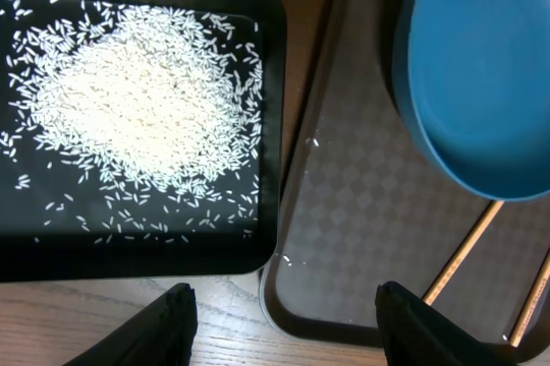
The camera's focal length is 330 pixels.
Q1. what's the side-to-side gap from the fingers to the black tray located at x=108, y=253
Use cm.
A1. 12.5cm to the left

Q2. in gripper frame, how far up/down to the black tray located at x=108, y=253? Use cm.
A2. 7.7cm down

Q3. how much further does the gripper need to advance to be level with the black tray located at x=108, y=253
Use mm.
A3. 118mm

